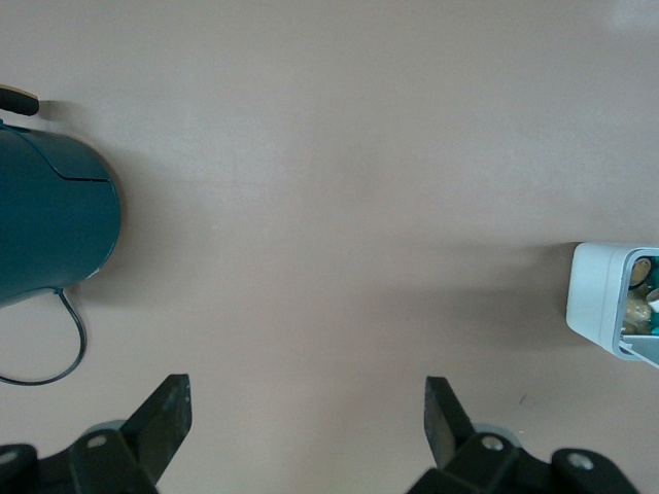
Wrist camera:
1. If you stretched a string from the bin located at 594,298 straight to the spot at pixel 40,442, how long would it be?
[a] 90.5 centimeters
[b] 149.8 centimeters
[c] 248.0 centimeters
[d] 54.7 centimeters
a
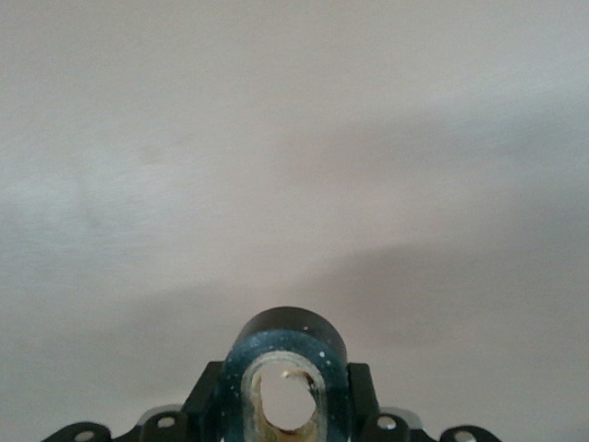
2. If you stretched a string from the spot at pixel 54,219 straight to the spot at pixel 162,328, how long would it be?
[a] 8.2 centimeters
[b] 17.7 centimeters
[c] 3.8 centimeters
a
